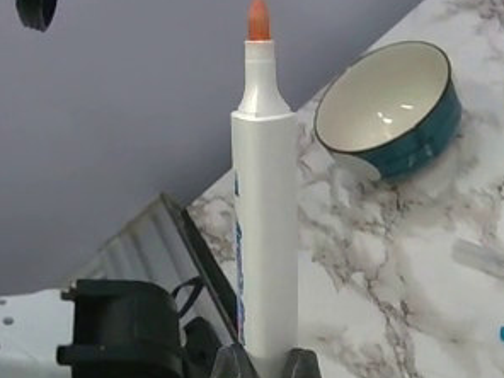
Question: Should a person facing the camera turn left to look at the blue cup?
Answer: yes

Question: To tow the blue cup toward the nearer side edge of the picture, do you pull it left?
Answer: no

